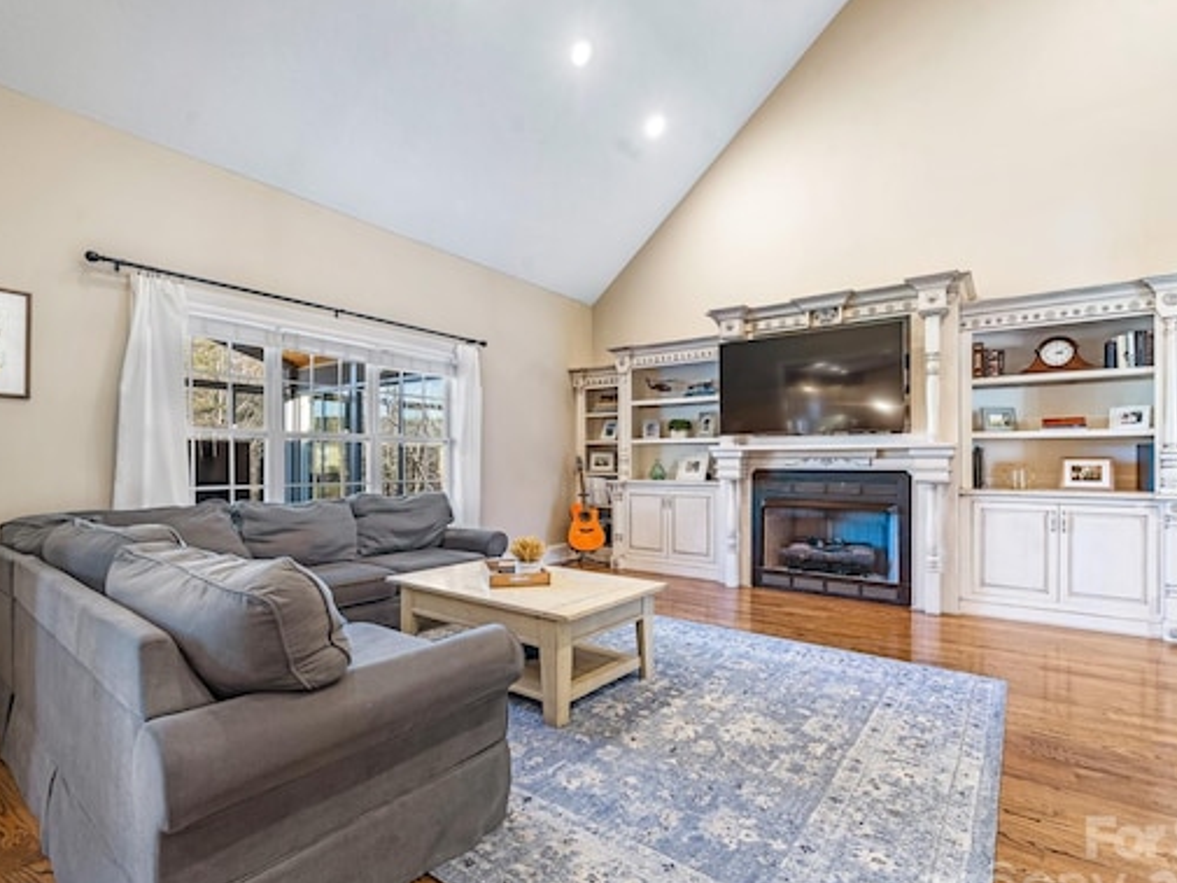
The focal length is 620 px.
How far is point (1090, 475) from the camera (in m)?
4.102
